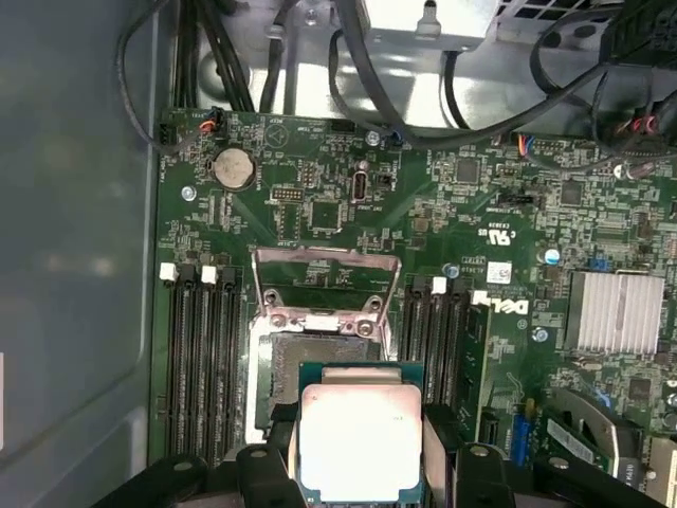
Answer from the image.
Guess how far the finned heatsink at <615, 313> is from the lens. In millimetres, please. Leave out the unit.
221
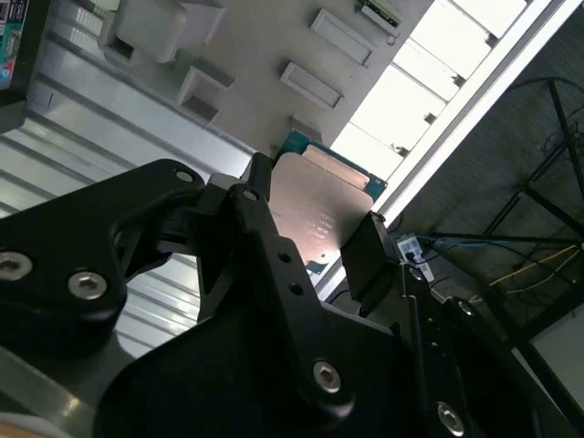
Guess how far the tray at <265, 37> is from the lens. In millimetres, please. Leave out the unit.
306
